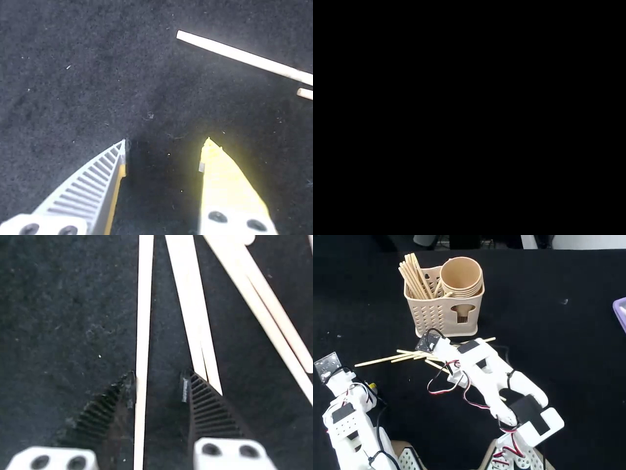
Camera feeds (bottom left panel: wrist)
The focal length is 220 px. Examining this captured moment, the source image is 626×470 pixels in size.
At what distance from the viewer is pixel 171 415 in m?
0.134

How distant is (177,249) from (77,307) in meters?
0.053

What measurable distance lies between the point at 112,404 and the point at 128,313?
4.4 centimetres

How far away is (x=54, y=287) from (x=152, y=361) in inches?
2.31

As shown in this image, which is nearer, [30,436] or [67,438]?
[67,438]

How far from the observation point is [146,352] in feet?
0.382

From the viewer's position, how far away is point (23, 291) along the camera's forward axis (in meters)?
0.101

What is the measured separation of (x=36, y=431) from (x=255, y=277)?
0.484ft

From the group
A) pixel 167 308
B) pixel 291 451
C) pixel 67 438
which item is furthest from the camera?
pixel 291 451

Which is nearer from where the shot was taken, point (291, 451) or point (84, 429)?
point (84, 429)

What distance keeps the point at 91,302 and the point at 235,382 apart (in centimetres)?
8.9

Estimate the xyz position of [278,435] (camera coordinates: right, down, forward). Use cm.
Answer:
(7.6, 5.4, 14.5)

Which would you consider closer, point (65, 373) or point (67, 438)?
point (67, 438)

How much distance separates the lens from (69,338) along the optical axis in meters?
0.111

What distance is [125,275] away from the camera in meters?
0.101

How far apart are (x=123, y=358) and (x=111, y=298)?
0.102ft

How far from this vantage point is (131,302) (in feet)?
0.347

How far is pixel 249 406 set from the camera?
0.441ft

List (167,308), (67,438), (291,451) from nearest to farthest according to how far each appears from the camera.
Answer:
(67,438), (167,308), (291,451)

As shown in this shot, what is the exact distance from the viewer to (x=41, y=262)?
0.317 feet

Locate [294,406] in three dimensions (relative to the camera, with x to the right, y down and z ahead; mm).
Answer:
(82, 33, 136)

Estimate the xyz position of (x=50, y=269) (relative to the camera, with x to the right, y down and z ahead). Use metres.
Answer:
(-0.049, -0.037, 0.098)

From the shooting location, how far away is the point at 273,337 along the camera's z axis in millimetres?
117
